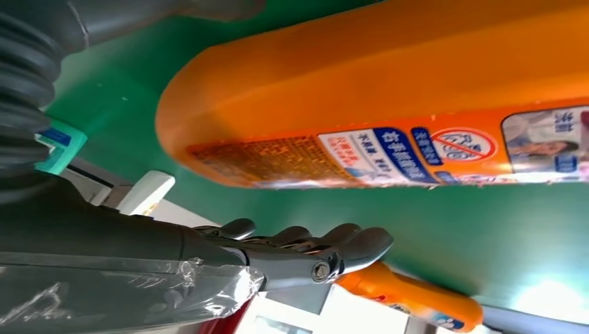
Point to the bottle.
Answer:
(389,104)

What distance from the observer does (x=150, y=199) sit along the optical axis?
1.201 ft
